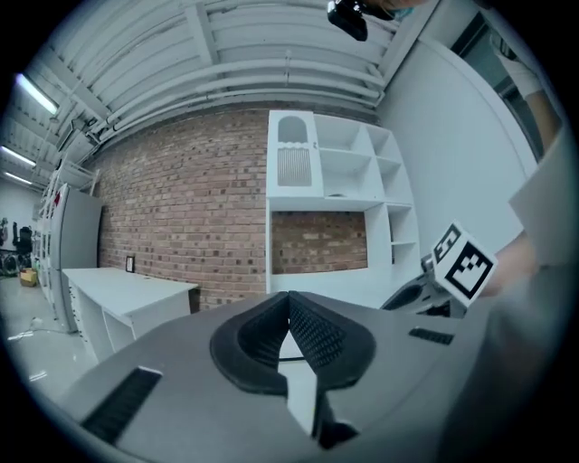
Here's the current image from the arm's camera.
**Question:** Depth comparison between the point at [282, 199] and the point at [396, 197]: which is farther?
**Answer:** The point at [396, 197]

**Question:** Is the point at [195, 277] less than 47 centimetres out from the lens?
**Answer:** No

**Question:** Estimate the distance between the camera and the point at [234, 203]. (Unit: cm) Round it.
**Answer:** 99 centimetres

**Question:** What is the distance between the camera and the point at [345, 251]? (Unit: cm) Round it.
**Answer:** 101 centimetres

